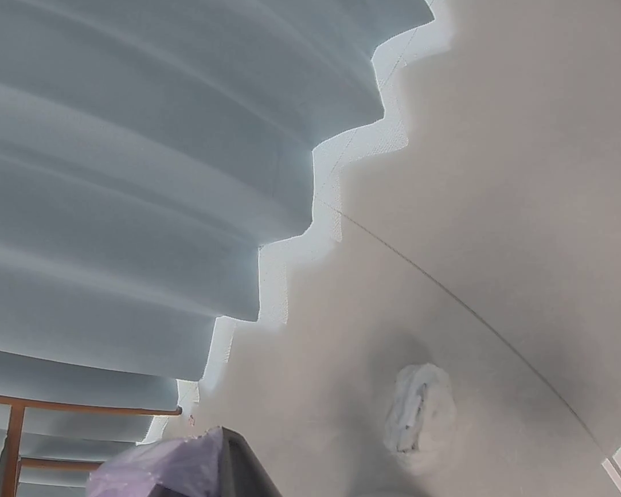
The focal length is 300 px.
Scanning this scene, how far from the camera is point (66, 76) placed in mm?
215

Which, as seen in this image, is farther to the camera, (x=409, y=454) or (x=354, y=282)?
(x=354, y=282)

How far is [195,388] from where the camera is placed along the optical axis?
0.594 m

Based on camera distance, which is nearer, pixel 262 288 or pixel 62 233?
pixel 62 233

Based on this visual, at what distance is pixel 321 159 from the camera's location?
0.514 meters

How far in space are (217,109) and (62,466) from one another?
0.929 meters

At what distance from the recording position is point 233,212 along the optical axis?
0.431 meters

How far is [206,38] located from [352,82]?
0.196 meters

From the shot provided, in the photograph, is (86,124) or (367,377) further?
(367,377)

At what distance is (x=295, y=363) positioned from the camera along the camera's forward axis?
43.1 centimetres

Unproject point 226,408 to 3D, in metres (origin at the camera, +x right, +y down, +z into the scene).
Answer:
(-0.149, 0.307, 0.500)

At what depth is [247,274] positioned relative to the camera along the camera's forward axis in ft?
1.558

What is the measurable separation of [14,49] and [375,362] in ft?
1.775

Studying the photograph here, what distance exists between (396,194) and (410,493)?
0.350 meters

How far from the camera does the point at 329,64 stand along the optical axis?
14.35 inches

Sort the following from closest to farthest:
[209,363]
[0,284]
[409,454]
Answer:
[409,454] → [0,284] → [209,363]

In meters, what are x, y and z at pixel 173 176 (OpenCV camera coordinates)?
(-0.169, -0.097, 0.349)

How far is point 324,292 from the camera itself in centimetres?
43.5

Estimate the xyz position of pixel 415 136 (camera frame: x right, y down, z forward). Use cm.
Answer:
(14.5, -14.9, 40.0)

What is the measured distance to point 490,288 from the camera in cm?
29.6

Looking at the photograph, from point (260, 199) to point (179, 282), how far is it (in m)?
0.164

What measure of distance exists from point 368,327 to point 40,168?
1.557 feet

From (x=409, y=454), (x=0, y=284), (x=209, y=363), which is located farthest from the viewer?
(x=209, y=363)
